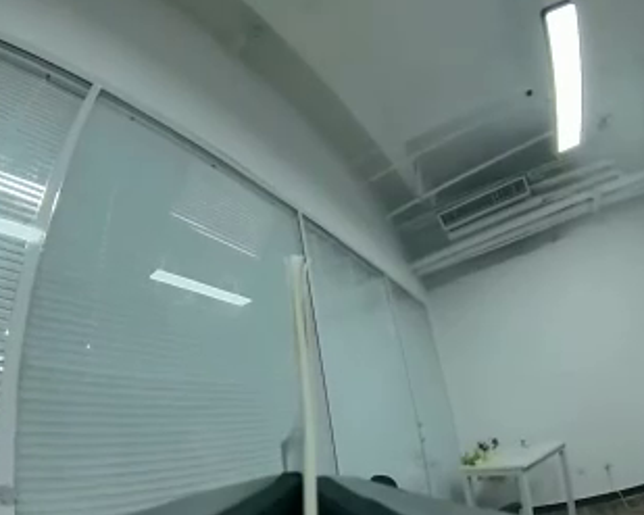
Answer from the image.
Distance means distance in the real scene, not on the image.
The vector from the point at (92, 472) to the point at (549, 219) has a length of 4.30 meters.
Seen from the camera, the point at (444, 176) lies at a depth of 3.64 meters.
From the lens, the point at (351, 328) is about 1.75 meters away.
